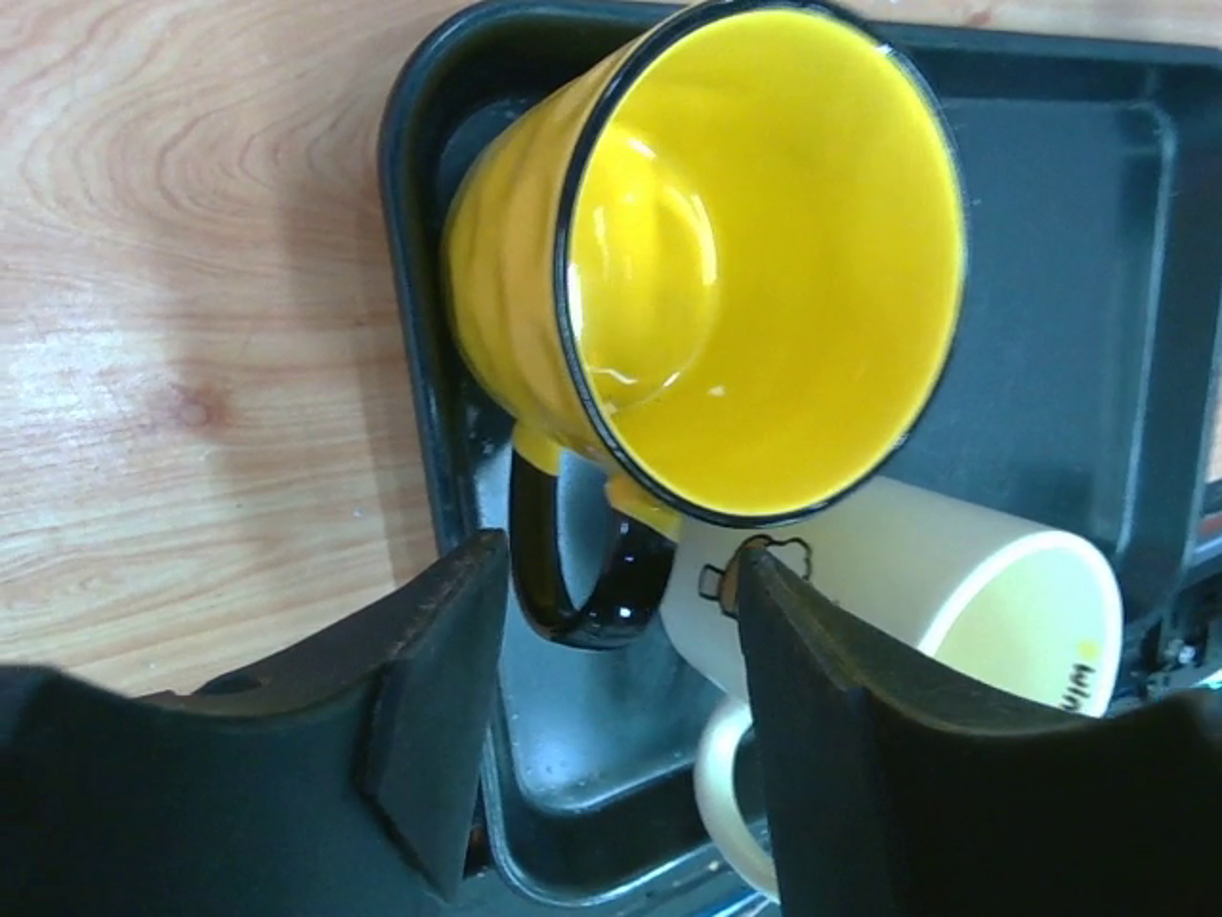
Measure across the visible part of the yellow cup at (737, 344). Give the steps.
True span ≈ 8.5 cm
Edges: (586, 75), (826, 503)
Apparent span = √((826 − 586)² + (503 − 75)²) = 491 px
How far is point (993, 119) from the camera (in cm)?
25.5
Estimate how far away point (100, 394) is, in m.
0.154
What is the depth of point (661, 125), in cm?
17.6
